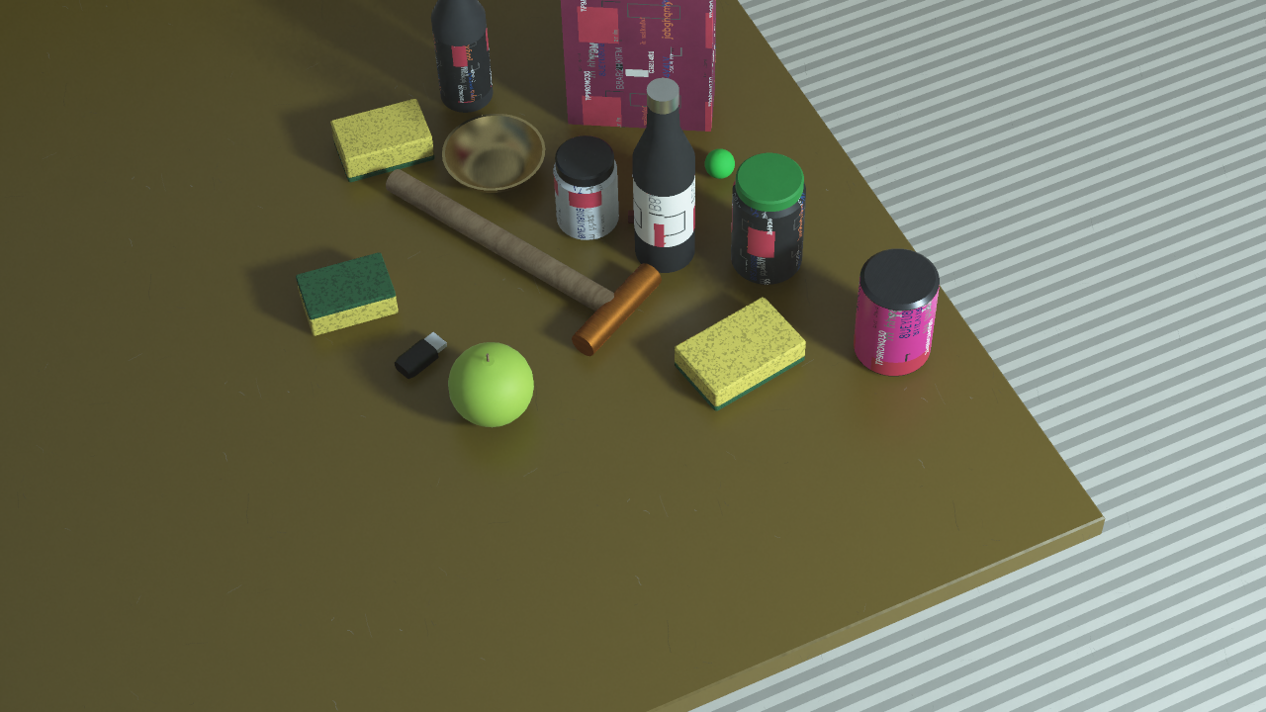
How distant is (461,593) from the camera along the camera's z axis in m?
2.090

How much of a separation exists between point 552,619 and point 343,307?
0.393 metres

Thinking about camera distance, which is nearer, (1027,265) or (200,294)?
(200,294)

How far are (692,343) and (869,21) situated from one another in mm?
1504

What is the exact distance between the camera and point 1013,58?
11.631ft

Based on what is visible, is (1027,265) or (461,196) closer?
(461,196)

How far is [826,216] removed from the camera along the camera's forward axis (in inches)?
92.46

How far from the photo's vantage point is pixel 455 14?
7.683ft

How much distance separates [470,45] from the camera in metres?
2.369

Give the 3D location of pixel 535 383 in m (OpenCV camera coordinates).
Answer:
(-0.093, 0.026, 2.229)

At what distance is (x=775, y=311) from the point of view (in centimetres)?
223.9

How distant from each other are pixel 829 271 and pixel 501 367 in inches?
14.32

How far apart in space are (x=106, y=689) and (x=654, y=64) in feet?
2.693

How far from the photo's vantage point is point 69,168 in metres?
2.407

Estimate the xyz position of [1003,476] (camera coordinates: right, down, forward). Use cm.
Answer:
(34.3, 11.1, 215.5)

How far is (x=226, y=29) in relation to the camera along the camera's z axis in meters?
2.525
